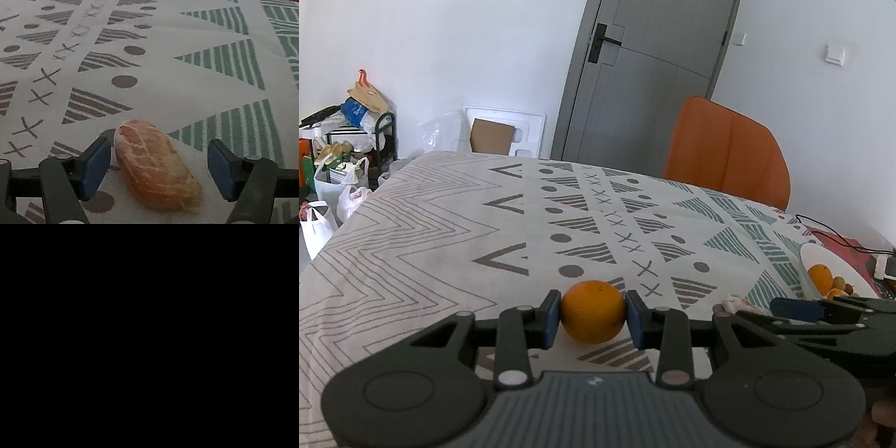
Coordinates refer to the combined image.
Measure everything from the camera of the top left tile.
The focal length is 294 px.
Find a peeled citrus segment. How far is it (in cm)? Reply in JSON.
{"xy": [156, 176], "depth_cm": 13.9}
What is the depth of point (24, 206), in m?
0.138
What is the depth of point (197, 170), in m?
0.164
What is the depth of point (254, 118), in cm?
19.5
